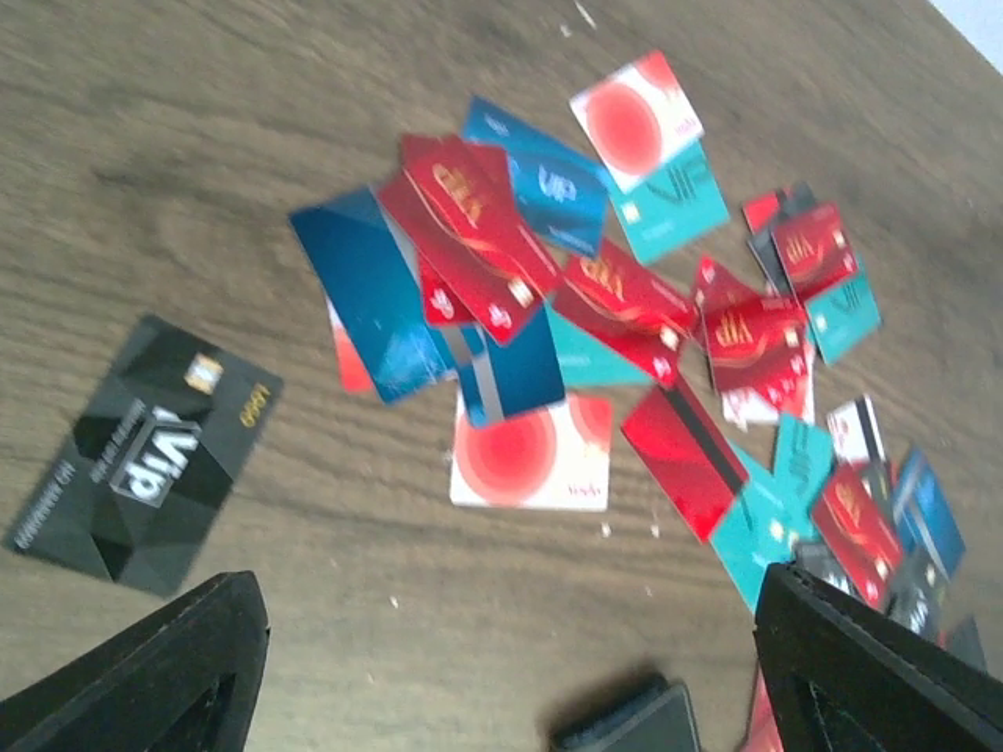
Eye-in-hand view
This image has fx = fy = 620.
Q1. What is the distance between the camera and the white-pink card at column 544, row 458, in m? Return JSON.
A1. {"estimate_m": 0.290}

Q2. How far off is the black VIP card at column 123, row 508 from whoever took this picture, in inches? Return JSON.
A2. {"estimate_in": 8.0}

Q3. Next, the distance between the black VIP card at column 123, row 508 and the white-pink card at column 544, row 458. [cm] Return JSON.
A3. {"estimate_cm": 17.0}

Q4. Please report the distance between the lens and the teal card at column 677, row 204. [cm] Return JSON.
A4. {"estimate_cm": 35.2}

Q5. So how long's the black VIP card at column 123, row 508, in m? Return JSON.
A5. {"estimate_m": 0.084}

